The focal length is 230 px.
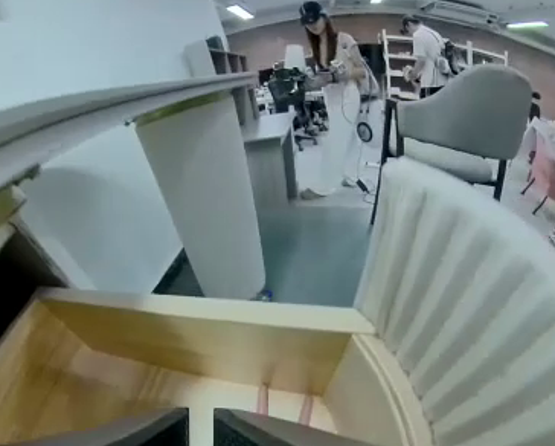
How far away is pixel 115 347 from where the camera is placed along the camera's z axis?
0.16 metres

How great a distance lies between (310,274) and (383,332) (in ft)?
3.18

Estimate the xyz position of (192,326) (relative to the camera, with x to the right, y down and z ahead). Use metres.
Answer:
(-0.048, 0.059, 0.120)

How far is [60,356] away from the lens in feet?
0.45

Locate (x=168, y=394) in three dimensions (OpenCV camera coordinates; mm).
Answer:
(-85, 142, 142)

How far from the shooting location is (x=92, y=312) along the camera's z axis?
13.0cm

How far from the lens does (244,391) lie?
148mm

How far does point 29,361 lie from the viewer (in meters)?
0.10

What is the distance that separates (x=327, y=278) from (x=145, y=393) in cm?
94.0

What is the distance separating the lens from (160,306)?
0.399 feet

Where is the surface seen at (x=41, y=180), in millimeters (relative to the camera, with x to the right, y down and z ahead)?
(-616, -172, 446)

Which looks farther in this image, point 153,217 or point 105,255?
point 153,217

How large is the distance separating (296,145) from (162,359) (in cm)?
371.5

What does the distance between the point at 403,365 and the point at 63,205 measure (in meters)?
0.82

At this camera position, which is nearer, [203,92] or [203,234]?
[203,92]

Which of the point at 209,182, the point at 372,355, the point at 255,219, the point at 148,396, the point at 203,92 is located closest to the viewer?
the point at 372,355

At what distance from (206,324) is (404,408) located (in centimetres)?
10.4

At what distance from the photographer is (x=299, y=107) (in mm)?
3460

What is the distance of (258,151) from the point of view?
4.828 ft

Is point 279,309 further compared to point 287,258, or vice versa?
point 287,258

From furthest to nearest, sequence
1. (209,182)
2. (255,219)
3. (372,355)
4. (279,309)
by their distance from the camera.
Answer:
(255,219)
(209,182)
(279,309)
(372,355)

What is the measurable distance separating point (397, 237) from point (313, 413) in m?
0.14

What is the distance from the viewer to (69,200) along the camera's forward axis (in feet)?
1.78
